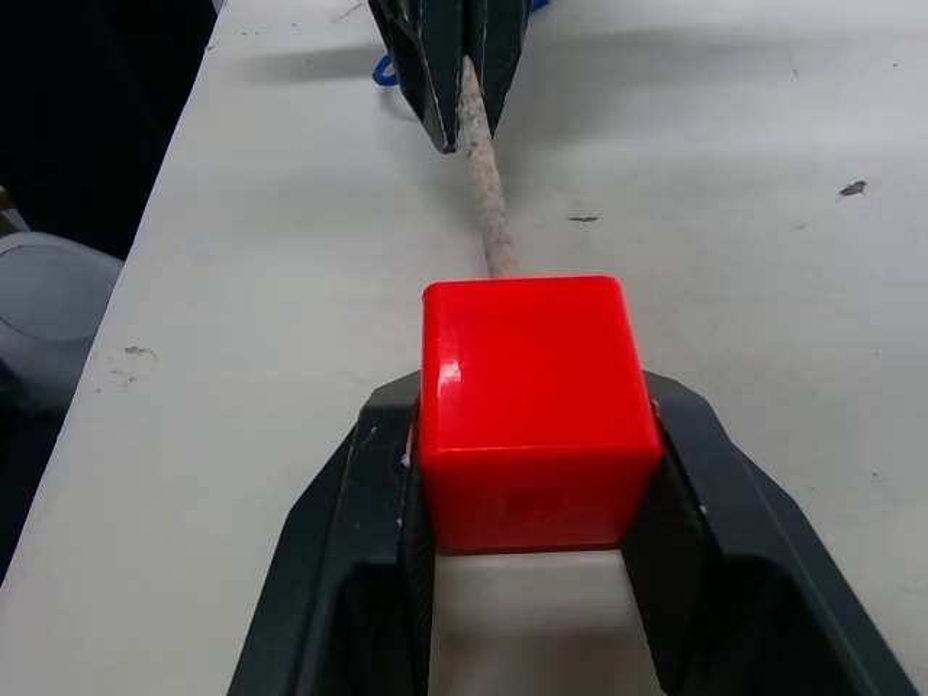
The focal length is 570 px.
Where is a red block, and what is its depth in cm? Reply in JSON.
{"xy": [540, 445], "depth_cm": 6.5}
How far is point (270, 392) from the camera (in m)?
0.10
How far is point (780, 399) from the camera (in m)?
0.09
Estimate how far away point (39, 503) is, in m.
0.09
